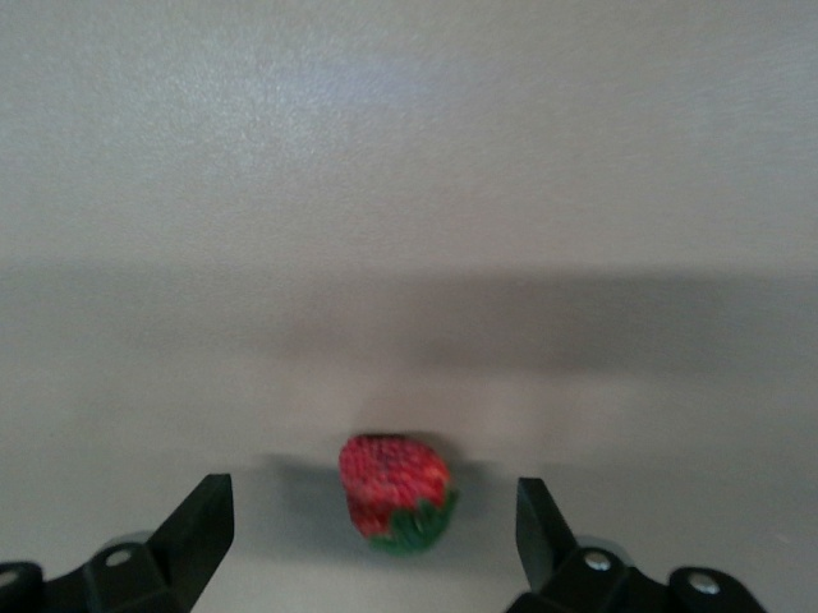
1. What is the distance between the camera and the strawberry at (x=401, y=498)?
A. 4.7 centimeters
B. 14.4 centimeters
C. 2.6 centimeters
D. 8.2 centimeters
B
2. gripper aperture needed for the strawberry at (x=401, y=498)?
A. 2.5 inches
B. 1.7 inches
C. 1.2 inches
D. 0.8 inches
C
